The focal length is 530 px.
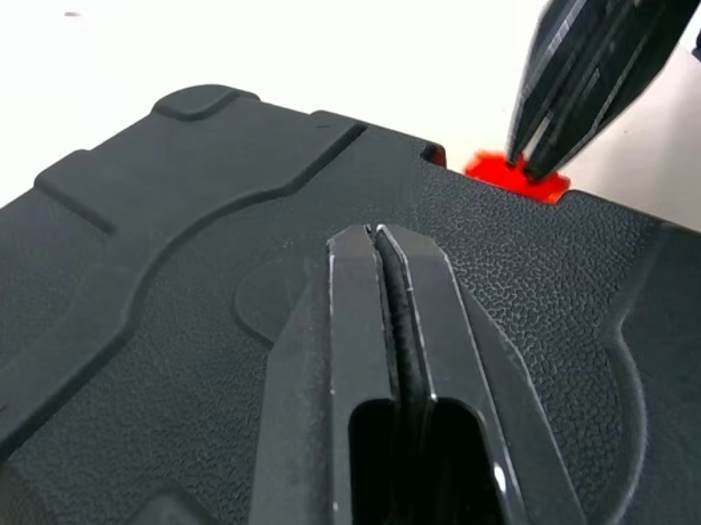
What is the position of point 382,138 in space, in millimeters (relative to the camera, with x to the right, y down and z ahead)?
(9, -36, 153)

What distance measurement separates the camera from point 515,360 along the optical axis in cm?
6.1

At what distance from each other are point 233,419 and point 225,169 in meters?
0.076

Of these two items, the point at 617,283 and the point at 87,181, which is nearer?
the point at 617,283

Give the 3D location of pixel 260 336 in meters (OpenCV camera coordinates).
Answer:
(-0.019, 0.016, 0.111)

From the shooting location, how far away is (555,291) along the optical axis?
11.1cm

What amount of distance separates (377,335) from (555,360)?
5.3cm

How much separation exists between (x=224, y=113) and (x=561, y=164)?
10.7 cm

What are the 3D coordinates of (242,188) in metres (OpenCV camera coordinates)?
(-0.029, -0.020, 0.141)

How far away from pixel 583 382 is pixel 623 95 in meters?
0.087

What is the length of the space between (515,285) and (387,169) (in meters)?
0.050

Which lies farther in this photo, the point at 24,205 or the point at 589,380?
the point at 24,205

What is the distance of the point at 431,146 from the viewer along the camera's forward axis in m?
0.148

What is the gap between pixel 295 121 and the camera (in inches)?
6.46

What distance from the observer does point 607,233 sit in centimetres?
12.1

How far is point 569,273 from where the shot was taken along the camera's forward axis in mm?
114

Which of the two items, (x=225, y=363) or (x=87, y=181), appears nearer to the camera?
(x=225, y=363)

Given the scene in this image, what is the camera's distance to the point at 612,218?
0.132 metres

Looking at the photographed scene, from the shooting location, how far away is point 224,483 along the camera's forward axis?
3.60 inches

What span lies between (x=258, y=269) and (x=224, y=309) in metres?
0.013

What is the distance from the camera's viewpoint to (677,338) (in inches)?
4.00
